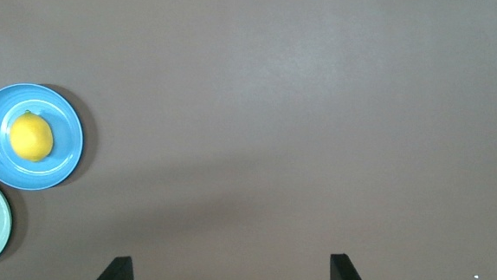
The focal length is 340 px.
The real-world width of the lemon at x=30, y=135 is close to 77 millimeters.
